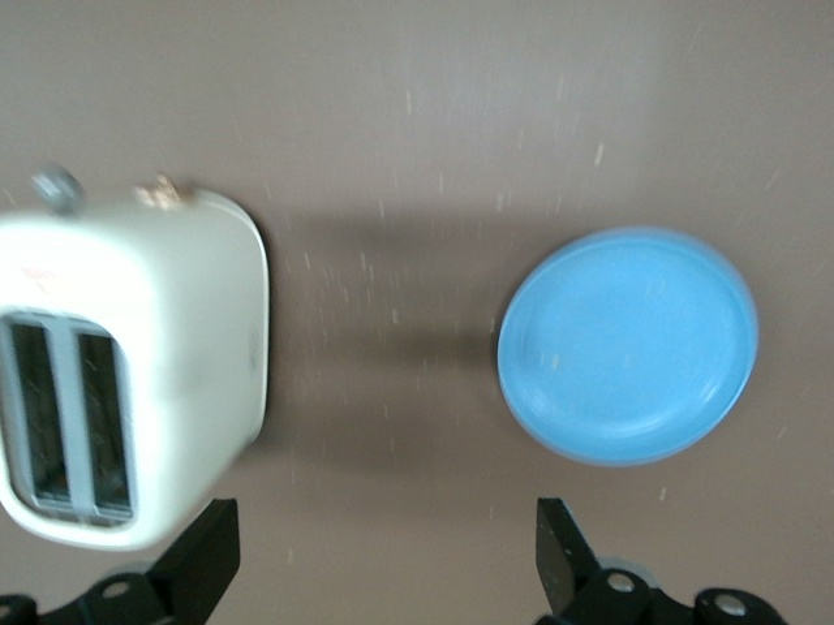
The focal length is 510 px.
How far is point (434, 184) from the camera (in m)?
0.40
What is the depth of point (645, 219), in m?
0.40
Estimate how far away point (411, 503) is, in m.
0.50
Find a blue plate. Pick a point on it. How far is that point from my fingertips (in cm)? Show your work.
Where the fingertips would meet: pixel (389, 508), depth ≈ 16.4 cm
Blue plate: pixel (630, 332), depth ≈ 41.9 cm
Forward = object depth - fingertip depth = 41.9 - 16.4 = 25.5 cm
Right of the fingertips ≈ 18.4 cm
Down from the fingertips ≈ -5.0 cm
Total distance = √(forward² + right² + down²) = √(25.5² + 18.4² + (-5.0)²) = 31.8 cm
